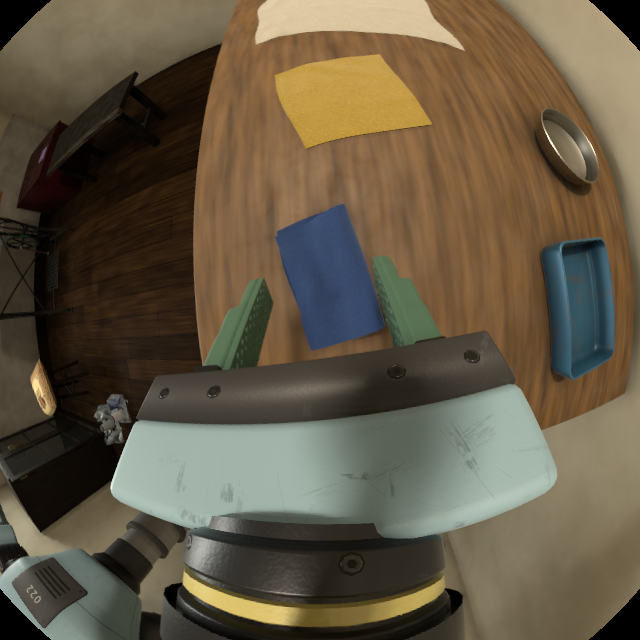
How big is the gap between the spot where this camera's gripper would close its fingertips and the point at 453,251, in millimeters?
136

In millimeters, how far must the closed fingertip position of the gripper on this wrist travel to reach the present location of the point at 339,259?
63

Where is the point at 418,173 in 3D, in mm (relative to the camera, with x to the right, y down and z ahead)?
(93, -139, 198)

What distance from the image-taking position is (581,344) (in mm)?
181

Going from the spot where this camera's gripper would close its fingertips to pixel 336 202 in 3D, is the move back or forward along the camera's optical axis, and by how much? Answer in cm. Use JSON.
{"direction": "forward", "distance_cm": 5.9}

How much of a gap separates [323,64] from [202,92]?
5.207 ft

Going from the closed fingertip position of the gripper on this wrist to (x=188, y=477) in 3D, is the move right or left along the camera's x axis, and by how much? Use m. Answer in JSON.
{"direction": "left", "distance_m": 0.030}

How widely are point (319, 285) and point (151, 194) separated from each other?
1.476m

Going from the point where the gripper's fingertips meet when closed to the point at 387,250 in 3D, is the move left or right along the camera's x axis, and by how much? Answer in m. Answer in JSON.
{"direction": "right", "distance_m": 0.059}

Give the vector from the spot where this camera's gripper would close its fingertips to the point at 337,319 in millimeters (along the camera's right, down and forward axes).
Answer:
(15, 23, 65)

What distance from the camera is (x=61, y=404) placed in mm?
1401

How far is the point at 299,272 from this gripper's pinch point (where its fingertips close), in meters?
0.066

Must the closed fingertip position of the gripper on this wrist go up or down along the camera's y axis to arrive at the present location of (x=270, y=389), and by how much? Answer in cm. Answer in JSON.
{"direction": "down", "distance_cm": 4.2}

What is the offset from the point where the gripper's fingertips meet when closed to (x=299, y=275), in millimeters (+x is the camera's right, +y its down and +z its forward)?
(-18, -14, 61)

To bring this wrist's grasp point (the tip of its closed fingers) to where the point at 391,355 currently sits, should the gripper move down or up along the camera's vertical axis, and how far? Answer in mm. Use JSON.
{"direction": "down", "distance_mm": 33}

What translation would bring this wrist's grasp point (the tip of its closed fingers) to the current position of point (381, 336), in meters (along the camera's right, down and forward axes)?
(0.054, 0.038, 0.064)

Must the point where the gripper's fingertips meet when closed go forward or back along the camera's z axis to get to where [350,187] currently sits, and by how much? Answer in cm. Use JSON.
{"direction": "forward", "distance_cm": 5.7}

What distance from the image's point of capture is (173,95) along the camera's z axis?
1032 mm

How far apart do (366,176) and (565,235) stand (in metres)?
0.242

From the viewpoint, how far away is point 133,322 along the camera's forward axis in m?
1.161
